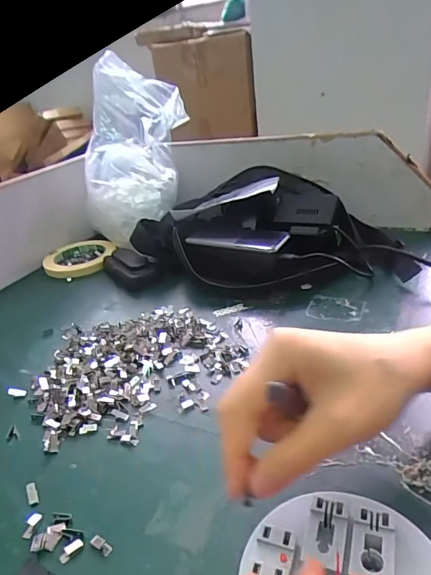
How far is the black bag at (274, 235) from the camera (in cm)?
55.3
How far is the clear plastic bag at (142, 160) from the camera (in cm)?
64.2
